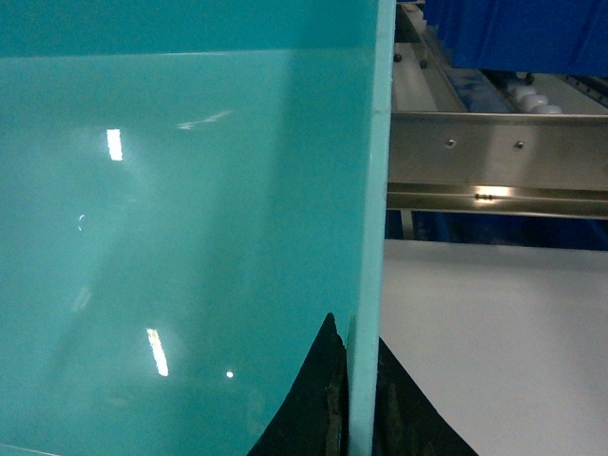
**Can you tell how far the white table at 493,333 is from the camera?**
15.2 in.

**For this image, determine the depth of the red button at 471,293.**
No red button in view.

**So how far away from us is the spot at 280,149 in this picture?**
7.4 in.

